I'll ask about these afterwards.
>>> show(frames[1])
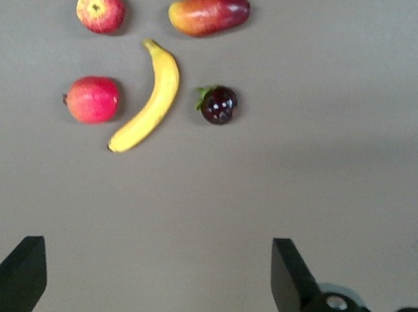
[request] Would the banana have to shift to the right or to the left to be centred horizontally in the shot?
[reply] right
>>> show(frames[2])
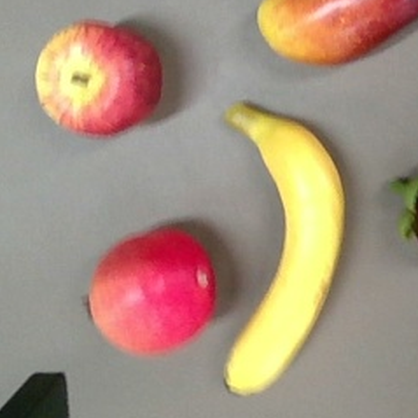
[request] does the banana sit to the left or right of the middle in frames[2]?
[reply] right
